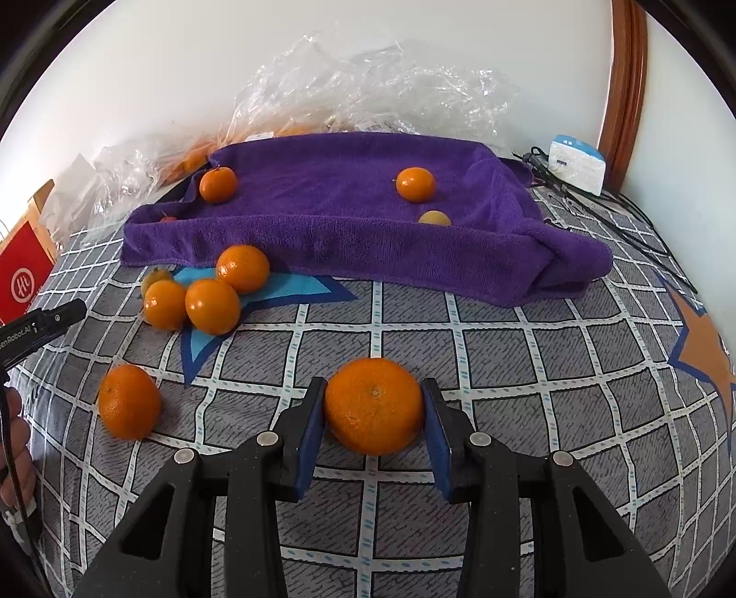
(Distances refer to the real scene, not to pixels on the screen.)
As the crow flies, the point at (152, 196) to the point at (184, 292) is 0.288 m.
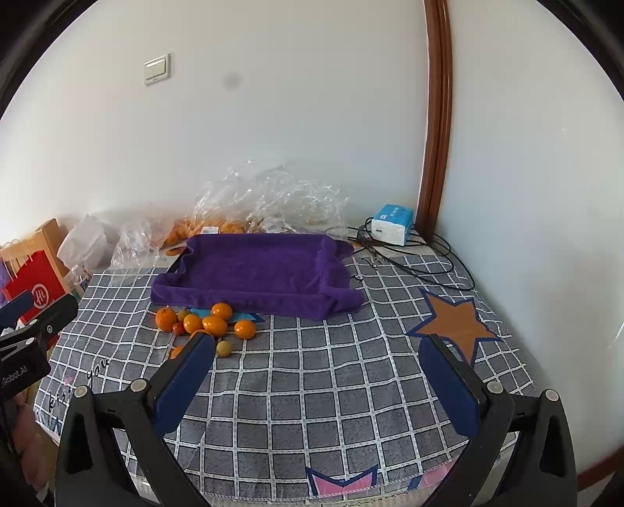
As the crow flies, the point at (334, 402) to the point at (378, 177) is 0.607 m.
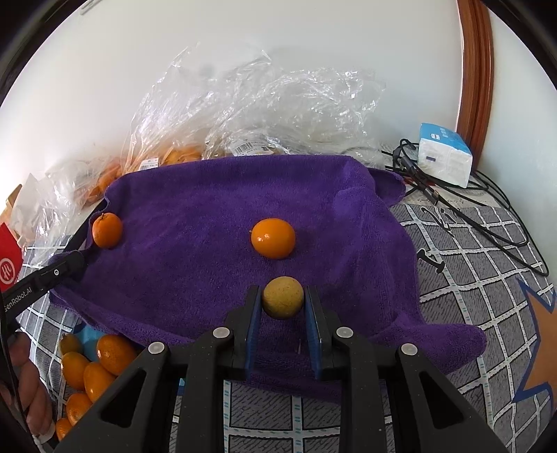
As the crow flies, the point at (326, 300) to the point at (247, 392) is 0.079 m.
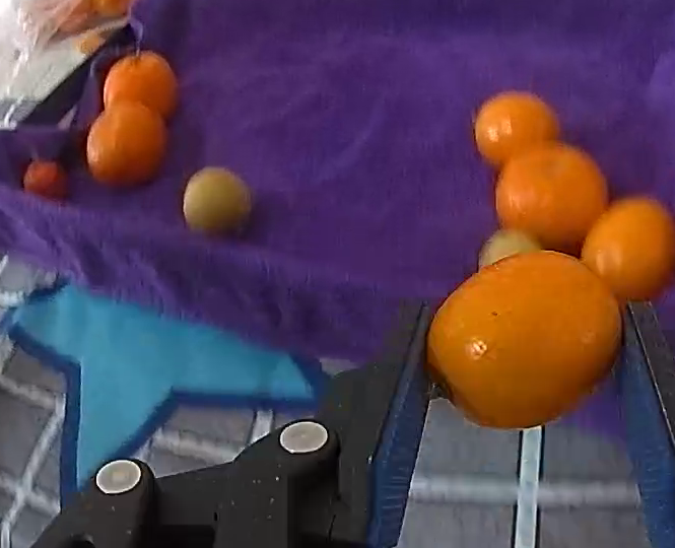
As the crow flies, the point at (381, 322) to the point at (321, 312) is 0.020 m.
